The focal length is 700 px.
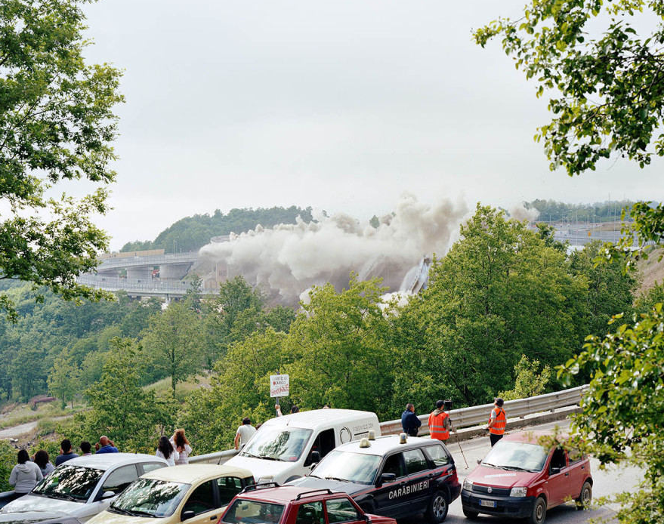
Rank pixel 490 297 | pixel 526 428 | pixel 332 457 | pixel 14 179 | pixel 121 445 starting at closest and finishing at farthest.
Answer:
pixel 332 457 → pixel 14 179 → pixel 526 428 → pixel 490 297 → pixel 121 445

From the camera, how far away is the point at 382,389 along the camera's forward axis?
139ft

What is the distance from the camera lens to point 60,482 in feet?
39.4

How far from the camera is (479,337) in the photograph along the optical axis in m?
38.5

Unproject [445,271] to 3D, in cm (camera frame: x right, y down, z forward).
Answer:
(680, 57, 4205)

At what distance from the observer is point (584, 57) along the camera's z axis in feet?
25.3

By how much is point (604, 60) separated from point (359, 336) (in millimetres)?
35921

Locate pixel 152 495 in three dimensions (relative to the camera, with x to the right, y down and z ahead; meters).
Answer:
(-2.90, 3.78, 11.11)

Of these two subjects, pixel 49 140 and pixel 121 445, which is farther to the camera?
pixel 121 445

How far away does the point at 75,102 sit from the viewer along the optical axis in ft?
61.6

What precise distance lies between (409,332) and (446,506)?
95.3ft

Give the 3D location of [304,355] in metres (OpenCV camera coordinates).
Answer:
(-1.79, 5.97, 44.38)

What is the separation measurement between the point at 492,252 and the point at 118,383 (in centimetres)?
2890

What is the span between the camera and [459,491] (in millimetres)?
14629

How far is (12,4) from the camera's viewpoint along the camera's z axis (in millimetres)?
17423

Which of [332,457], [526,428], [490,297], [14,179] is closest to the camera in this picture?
[332,457]

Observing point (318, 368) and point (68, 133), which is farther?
point (318, 368)

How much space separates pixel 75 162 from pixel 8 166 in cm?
210

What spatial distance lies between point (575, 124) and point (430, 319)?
110ft

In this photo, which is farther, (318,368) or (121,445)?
(121,445)

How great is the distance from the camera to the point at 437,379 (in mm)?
39121

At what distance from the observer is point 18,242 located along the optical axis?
17.7 meters

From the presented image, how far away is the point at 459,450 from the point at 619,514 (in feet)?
51.4
